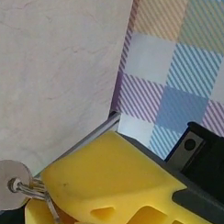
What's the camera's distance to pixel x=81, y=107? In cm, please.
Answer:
58 cm
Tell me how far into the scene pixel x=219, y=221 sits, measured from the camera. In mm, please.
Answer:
122 mm
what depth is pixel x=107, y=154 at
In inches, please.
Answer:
5 in
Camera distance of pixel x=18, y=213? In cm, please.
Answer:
49 cm
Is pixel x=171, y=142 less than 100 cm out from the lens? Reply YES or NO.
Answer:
YES
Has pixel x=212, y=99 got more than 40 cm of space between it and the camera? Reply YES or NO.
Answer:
YES
